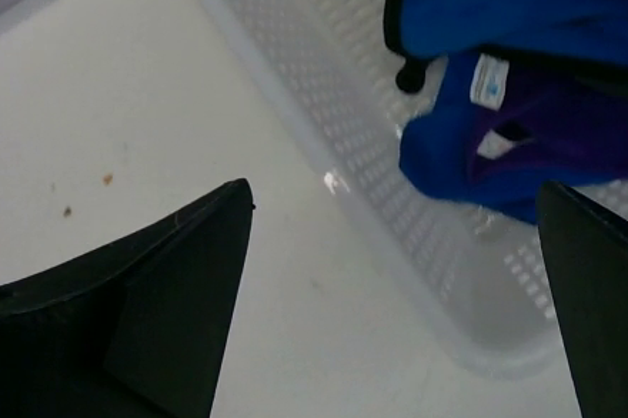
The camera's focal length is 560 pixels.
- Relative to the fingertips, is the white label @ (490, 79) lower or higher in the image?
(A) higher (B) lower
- (A)
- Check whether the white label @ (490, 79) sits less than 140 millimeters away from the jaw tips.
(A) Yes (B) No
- (B)
